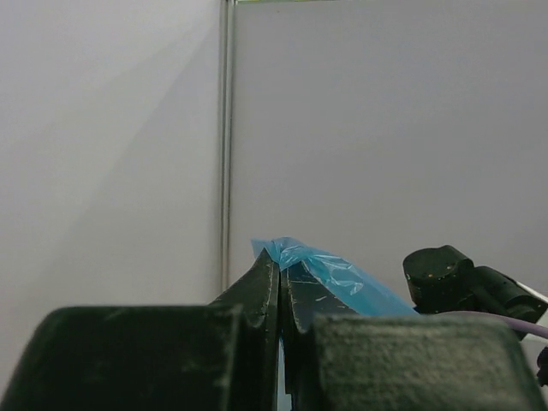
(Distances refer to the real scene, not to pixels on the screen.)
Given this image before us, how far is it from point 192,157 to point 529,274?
835 millimetres

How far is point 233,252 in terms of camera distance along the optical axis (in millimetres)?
1079

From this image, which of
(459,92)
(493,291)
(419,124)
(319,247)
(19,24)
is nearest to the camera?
(493,291)

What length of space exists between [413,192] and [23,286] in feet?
2.589

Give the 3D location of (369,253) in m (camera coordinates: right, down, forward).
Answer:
(0.238, 0.125, 0.872)

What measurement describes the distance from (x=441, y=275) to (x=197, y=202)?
69.2 cm

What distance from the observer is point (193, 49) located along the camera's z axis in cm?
77.8

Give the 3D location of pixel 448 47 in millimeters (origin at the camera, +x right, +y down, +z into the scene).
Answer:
(342, -319, 666)

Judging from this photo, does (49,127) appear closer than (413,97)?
Yes

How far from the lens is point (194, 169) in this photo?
87.9 cm

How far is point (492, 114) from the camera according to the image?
67.0 centimetres

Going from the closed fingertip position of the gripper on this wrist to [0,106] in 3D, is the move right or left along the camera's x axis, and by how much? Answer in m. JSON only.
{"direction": "left", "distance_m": 0.386}

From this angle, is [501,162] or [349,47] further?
[349,47]

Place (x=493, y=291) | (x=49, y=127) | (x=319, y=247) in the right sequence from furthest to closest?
1. (x=319, y=247)
2. (x=49, y=127)
3. (x=493, y=291)

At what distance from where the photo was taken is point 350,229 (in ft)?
2.869

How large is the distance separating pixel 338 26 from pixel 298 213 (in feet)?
1.533

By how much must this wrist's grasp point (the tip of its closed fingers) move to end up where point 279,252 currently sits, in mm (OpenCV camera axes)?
(0, -2, -22)

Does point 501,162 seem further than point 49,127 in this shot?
Yes

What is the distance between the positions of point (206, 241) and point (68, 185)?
47.5cm

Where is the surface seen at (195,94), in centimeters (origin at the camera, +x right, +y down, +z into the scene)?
(-20.4, -27.4, 82.1)

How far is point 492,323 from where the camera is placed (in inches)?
1.28

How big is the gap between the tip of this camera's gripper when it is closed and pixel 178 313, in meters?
0.116

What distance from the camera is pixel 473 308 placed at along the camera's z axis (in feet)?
1.253

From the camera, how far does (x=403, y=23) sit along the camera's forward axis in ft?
2.252

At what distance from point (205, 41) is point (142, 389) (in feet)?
2.969

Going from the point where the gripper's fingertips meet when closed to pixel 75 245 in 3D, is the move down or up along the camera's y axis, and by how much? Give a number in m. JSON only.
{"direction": "down", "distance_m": 0.053}

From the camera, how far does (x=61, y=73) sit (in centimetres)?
52.1
